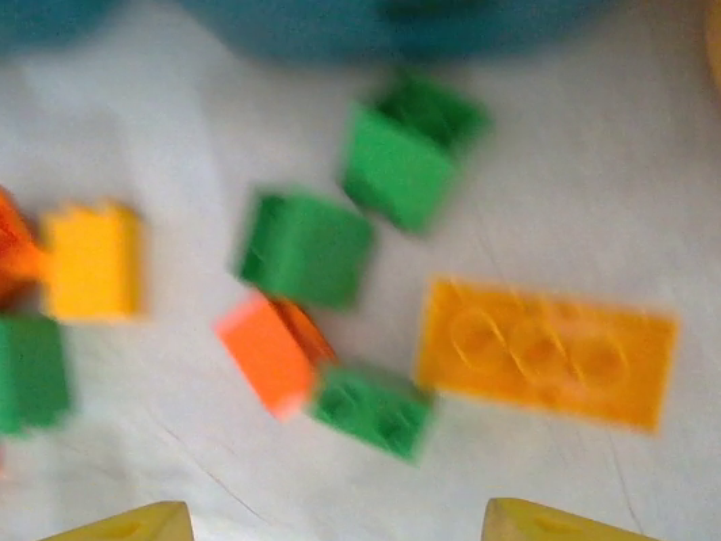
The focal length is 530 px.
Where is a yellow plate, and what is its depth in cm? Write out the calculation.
Pixel: (548, 350)
Endpoints: (422, 326), (668, 375)
Size in the image = √((668 − 422)² + (375 − 326)²) = 251 px
Actual size ≈ 6.4 cm
Depth = focal length × actual size ÷ size in the image = 530 × 6.4 ÷ 251 = 13.5 cm
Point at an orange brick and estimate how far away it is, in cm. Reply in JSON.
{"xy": [269, 346], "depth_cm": 15.5}
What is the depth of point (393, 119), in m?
0.156
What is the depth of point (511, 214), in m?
0.166
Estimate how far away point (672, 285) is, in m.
0.155
